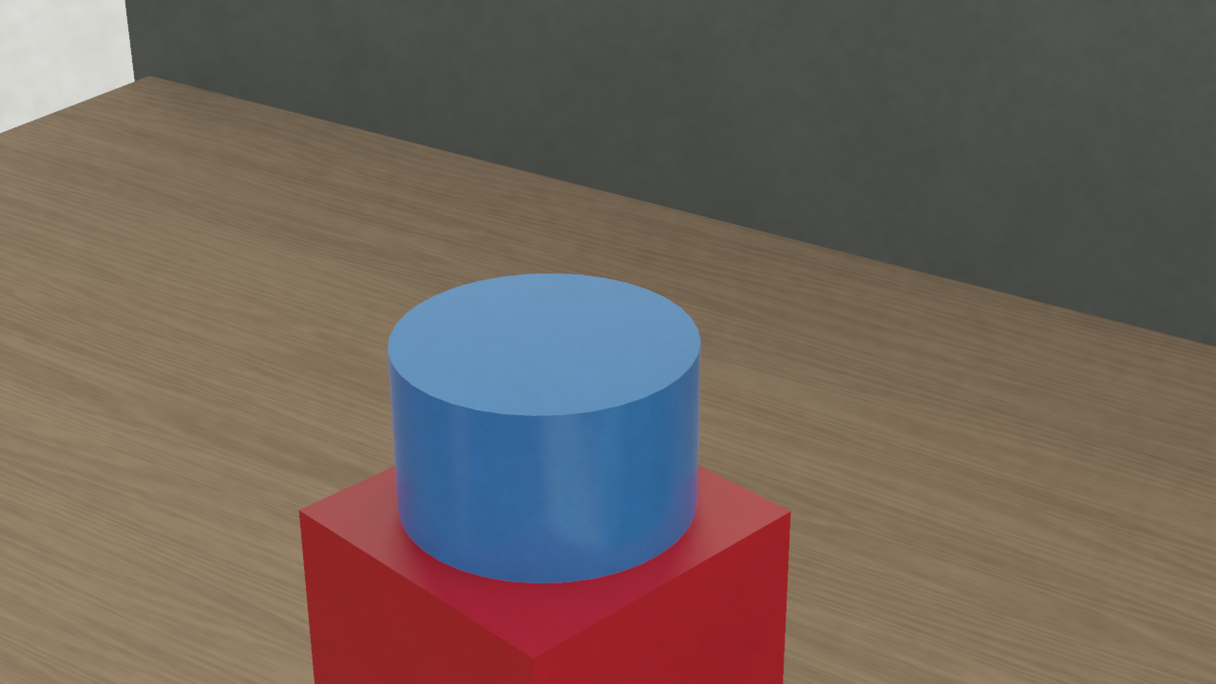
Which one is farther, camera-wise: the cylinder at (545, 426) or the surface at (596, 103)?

the surface at (596, 103)

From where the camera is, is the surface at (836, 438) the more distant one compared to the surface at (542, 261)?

no

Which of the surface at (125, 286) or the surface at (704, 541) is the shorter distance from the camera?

the surface at (704, 541)

